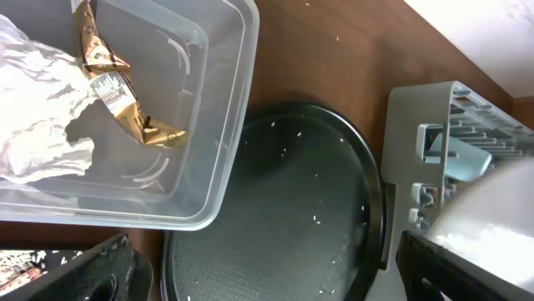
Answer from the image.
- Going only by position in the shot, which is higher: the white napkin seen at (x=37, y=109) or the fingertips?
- The white napkin seen at (x=37, y=109).
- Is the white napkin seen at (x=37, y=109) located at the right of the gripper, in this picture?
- No.
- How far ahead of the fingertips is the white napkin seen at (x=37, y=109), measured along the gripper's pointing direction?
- 4.7 in.
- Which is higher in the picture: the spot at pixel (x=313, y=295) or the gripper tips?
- The gripper tips.
